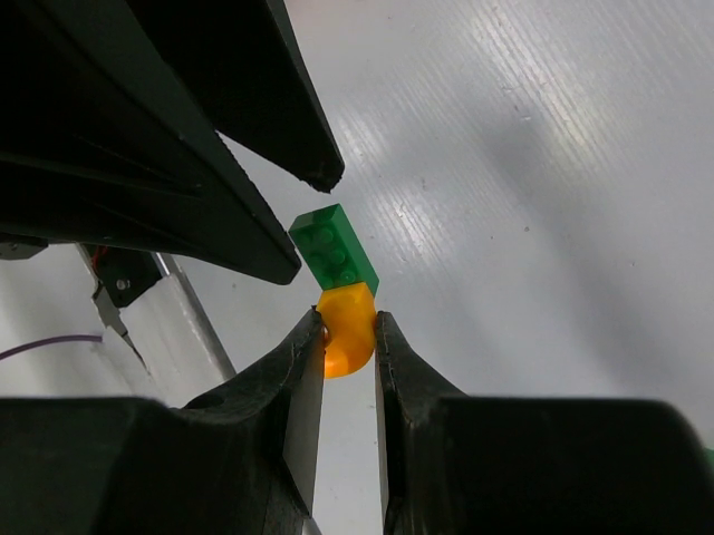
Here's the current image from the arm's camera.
<question>how far away is the surface at <28, 321> from the camera in this shot
I need it in cm.</question>
<answer>About 54.7 cm from the camera.</answer>
<question>What's the range from the camera to the surface at <318, 290> (cm)?</question>
<answer>Roughly 35.5 cm.</answer>
<question>Taking 12 cm as the threshold, is the surface at <615, 210> beyond it from the camera?</question>
<answer>Yes</answer>
<question>Estimate how far from the lens the surface at <84, 270> is. I need it in cm.</question>
<answer>I'd estimate 49.5 cm.</answer>
